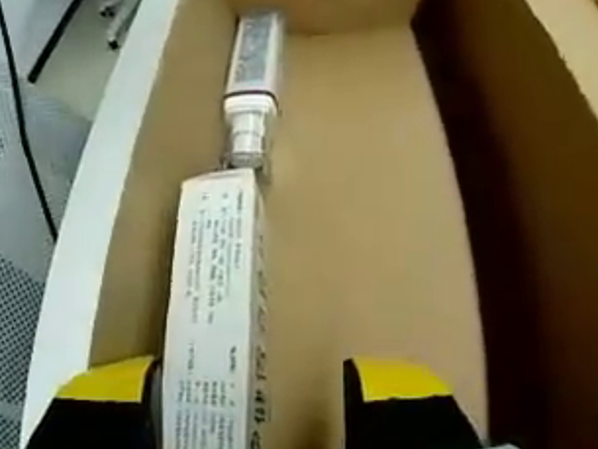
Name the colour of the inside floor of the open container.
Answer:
Light brown
Is it the case that pixel (481, 393) lies farther from the camera than the spot at (249, 81)? Write 1 for yes and 0 for no.
Answer:
0
Which is farther from the spot the photo was taken from, pixel (569, 18) or pixel (393, 14)?
Answer:
pixel (393, 14)
Work out whether pixel (367, 269) or pixel (440, 22) is the more distant one.
Answer:
pixel (440, 22)
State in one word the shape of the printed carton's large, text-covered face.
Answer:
Rectangular
The spot at (542, 189) nearer to the lens than the spot at (216, 338)? Write 1 for yes and 0 for no.
Answer:
0
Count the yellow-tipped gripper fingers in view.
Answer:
There are two yellow-tipped gripper fingers.
